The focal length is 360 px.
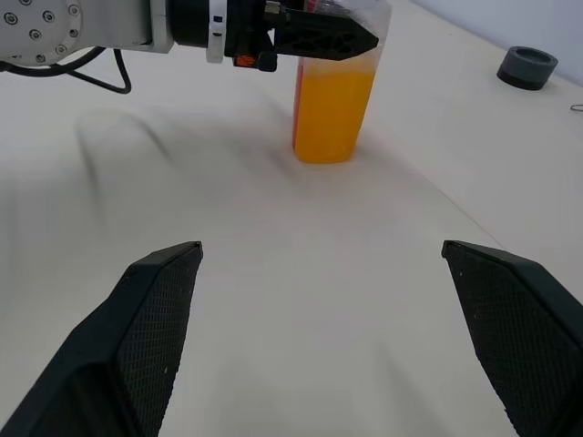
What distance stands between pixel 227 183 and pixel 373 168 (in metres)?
0.134

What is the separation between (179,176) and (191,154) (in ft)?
0.100

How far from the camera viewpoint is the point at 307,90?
0.278 m

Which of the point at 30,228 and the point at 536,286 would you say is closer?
the point at 536,286

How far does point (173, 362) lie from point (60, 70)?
0.262 metres

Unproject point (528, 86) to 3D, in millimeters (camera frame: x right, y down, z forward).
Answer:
(337, -182, 494)

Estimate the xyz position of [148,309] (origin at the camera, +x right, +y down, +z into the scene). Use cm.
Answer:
(-2.6, 1.7, 6.8)

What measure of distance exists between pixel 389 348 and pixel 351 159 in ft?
0.605

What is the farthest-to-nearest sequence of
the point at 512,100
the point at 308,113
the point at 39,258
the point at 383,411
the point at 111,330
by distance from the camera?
the point at 512,100 → the point at 308,113 → the point at 39,258 → the point at 383,411 → the point at 111,330

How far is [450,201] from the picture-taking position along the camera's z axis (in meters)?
0.311

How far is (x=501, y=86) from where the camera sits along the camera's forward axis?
49.3 cm

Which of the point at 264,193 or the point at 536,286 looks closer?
the point at 536,286

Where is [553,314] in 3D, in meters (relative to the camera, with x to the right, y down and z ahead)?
(0.047, 0.017, 0.063)

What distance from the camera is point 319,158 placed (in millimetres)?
325

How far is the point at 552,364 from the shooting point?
62mm

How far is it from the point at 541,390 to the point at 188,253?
0.261 feet

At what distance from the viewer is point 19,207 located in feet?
0.849

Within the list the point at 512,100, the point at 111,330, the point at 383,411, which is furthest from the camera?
the point at 512,100

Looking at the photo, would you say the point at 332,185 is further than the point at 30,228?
Yes

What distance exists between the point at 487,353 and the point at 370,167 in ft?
0.872

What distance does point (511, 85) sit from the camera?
506 mm

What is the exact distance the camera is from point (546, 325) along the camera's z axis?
0.064 m

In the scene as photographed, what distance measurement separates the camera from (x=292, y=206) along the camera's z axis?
0.942 feet
